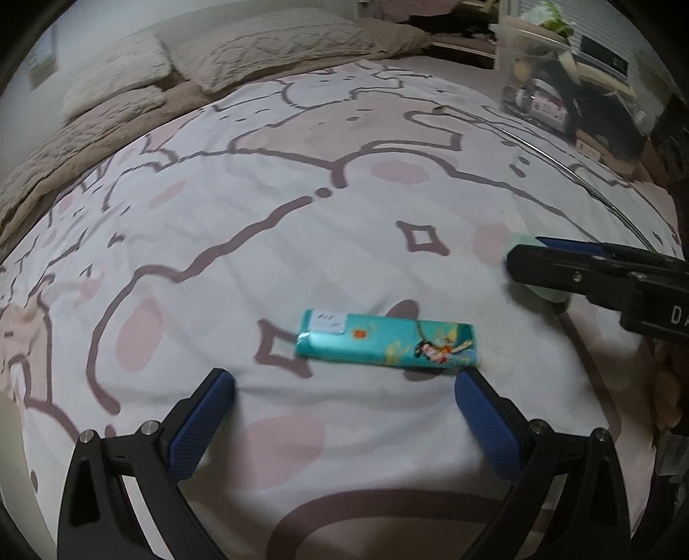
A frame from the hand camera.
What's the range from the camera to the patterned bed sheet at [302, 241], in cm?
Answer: 15.3 cm.
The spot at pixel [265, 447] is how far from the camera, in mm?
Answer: 89 mm.
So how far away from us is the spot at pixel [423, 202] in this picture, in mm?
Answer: 169 mm.
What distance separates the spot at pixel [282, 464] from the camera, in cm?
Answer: 8.5 cm.
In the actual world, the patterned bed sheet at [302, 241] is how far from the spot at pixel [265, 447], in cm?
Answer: 11.2 cm.
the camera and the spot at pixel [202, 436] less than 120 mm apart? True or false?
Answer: True.
